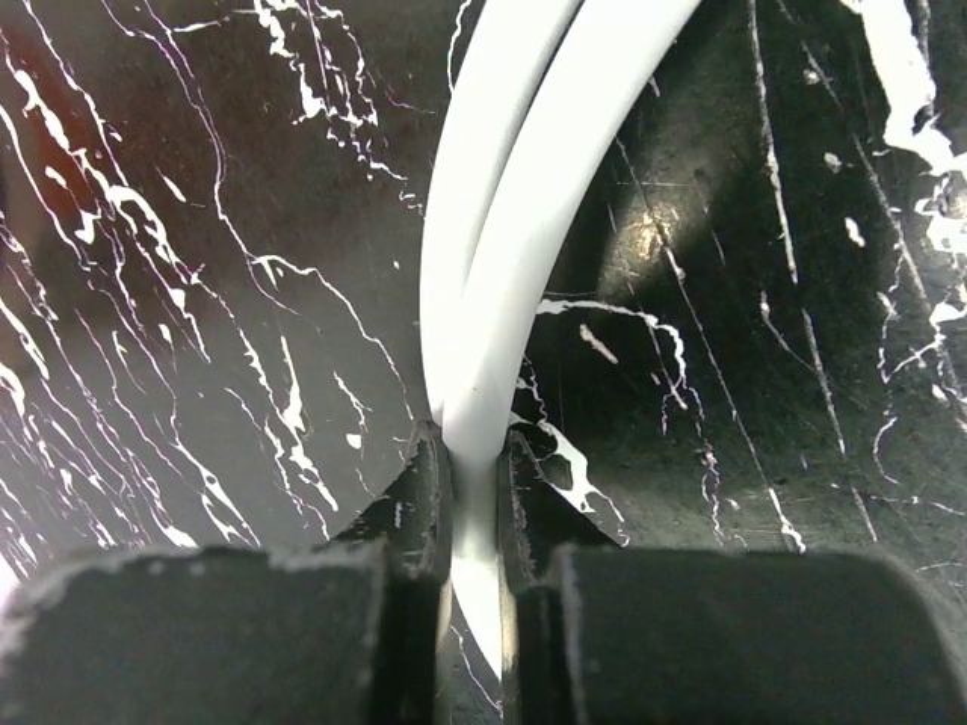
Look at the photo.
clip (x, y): can't see any clip
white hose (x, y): [505, 212]
